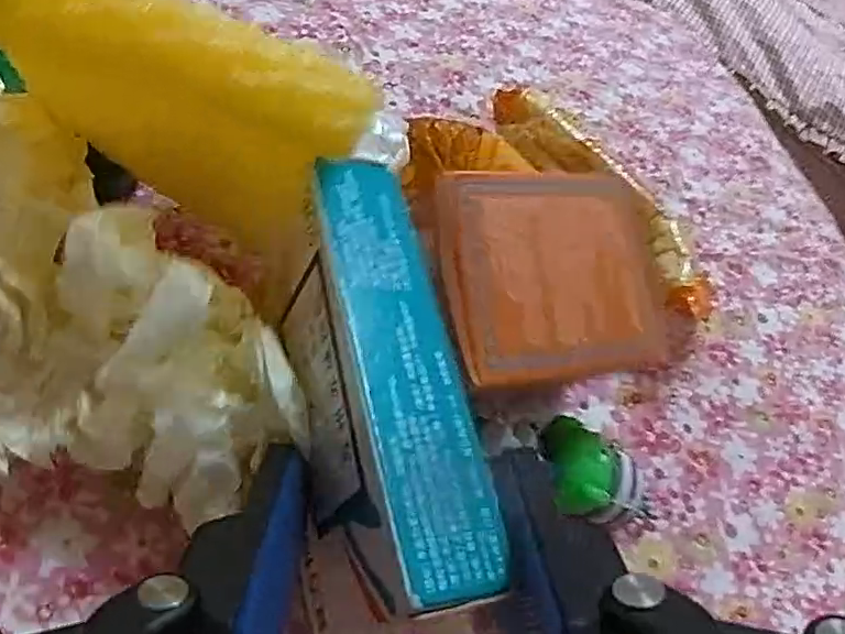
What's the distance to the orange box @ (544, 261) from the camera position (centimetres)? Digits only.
13.6
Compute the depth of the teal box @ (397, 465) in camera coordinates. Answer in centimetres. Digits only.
9.2
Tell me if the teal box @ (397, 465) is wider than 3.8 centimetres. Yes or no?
no
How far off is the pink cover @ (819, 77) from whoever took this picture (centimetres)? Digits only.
61.0
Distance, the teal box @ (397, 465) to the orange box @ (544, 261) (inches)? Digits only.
2.4
